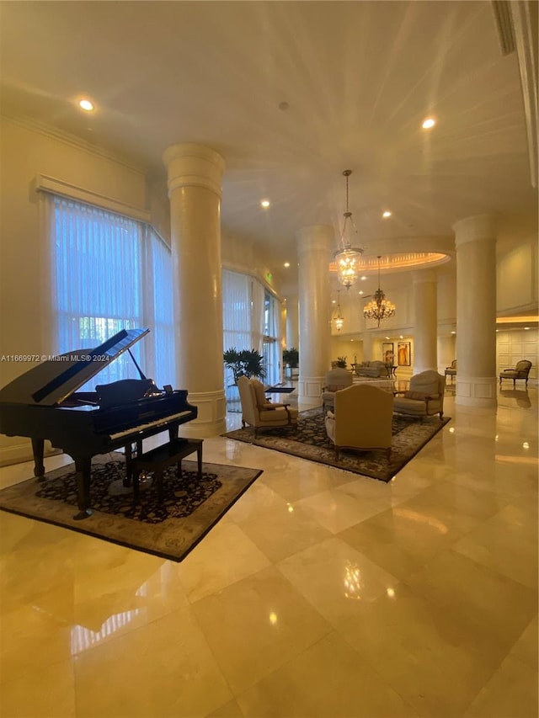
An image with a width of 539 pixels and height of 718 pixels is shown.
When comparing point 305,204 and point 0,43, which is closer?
point 0,43

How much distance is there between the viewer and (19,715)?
1175mm

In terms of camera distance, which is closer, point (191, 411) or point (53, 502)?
point (53, 502)

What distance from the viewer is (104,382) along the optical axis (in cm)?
461

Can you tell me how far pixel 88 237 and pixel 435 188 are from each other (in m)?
6.31

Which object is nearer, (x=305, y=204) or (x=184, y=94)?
(x=184, y=94)

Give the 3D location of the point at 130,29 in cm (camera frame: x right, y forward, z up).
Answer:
(-132, 282, 314)

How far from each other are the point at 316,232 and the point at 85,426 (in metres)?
6.78

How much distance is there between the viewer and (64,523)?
2477 millimetres

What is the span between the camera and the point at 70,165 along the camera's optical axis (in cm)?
431

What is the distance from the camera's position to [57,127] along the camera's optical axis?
13.5 feet

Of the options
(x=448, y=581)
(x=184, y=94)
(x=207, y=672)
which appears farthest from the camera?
(x=184, y=94)

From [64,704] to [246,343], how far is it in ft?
25.2

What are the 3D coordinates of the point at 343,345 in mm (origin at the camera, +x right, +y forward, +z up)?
(4714, 18922, 862)

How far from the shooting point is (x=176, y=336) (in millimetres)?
4750

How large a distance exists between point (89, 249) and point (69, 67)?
207cm

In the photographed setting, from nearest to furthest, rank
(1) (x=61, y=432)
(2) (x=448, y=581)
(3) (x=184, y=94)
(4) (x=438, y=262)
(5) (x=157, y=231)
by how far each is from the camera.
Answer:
(2) (x=448, y=581), (1) (x=61, y=432), (3) (x=184, y=94), (5) (x=157, y=231), (4) (x=438, y=262)

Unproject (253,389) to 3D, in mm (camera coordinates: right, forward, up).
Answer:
(-255, 4832, -495)

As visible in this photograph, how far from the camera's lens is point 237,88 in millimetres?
3441

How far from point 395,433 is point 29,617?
15.5 feet

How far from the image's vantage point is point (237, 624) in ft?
5.08

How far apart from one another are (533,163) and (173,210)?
14.5 ft

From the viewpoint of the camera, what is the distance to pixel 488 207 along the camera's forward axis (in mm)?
6625
